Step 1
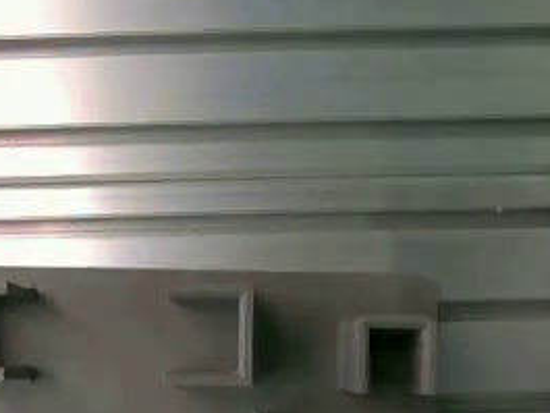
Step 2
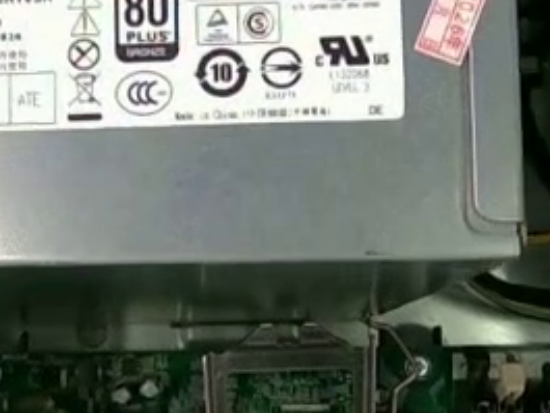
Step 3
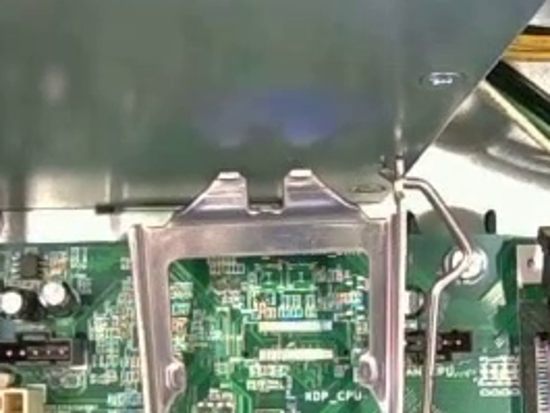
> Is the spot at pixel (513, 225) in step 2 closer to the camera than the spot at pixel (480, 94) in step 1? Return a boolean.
true
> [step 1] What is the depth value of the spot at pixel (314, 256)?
~35.7 centimeters
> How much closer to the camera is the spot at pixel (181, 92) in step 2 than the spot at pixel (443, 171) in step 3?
6.7 centimeters
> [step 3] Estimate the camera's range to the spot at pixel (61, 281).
~16.6 centimeters
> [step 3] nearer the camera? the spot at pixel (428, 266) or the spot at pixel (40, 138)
the spot at pixel (40, 138)
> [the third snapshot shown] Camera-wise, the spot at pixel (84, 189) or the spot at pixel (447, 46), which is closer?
the spot at pixel (447, 46)
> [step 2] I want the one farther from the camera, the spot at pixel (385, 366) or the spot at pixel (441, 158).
the spot at pixel (385, 366)
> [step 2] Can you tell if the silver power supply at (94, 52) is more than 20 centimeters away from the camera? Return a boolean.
false
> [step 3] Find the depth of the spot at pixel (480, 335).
~16.7 centimeters
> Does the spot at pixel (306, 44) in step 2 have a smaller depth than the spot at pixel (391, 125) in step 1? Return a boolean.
true
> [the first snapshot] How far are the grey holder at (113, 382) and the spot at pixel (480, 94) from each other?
~20.2 centimeters
